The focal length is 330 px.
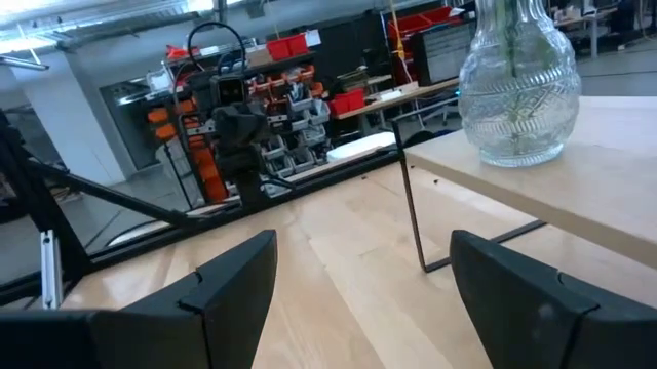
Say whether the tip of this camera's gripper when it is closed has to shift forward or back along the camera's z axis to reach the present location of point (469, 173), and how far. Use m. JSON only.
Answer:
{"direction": "forward", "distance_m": 0.126}

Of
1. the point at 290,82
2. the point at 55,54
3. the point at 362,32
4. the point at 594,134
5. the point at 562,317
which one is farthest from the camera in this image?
the point at 55,54

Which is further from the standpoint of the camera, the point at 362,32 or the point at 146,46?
the point at 146,46

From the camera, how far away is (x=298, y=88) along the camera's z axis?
2.220 m

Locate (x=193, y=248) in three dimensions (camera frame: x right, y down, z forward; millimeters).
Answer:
(-257, 117, 625)

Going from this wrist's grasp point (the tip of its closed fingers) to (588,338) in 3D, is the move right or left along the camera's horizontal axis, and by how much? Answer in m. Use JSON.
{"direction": "right", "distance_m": 0.033}

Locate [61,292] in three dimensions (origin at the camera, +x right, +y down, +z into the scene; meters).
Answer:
(-0.462, 0.182, 0.566)

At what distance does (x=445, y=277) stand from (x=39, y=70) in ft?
18.704

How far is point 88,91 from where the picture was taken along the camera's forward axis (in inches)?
178.15

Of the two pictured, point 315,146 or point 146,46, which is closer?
point 315,146

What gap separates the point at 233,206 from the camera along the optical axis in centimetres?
73.8

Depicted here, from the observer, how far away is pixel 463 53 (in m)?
2.478

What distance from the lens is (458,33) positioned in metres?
2.422

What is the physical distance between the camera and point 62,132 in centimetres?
451.5

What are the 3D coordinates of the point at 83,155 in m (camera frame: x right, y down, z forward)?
(-3.452, -0.436, 4.619)

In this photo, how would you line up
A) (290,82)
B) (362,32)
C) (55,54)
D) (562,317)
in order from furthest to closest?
(55,54)
(362,32)
(290,82)
(562,317)

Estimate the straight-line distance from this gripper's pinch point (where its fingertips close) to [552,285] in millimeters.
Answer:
54

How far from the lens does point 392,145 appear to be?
82.9cm

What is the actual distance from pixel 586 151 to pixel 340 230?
364 millimetres

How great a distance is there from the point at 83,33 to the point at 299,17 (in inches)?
110.94

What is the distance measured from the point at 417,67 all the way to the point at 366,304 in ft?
8.091

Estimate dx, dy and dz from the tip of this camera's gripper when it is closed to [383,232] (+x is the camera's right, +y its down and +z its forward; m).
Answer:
(0.068, 0.049, 0.384)

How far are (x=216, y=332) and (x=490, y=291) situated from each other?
0.214 feet

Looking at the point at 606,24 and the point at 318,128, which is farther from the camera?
the point at 606,24

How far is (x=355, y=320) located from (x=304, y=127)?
2016 millimetres

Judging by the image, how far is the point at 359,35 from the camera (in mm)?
3713

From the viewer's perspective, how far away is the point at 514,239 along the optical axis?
39.4cm
